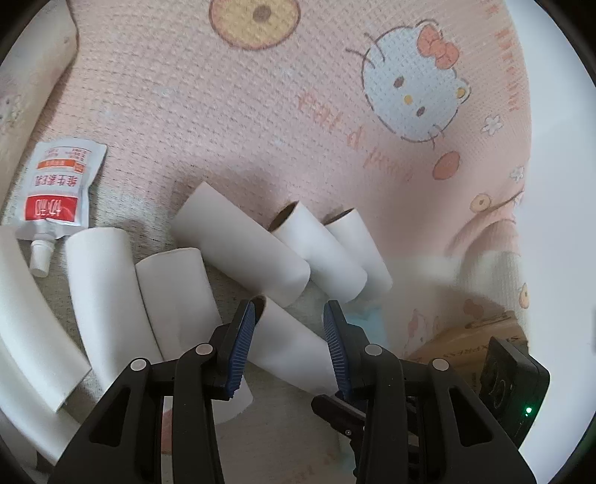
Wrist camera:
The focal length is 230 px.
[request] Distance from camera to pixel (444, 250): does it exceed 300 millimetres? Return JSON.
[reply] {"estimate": true}
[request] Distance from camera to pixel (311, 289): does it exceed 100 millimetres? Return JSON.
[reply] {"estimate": true}
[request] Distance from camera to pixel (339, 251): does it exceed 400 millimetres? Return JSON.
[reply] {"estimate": false}
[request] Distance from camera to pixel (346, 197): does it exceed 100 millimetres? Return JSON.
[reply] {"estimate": true}
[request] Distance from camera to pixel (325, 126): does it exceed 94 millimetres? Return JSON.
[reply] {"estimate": true}
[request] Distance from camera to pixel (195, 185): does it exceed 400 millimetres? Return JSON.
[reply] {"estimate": false}
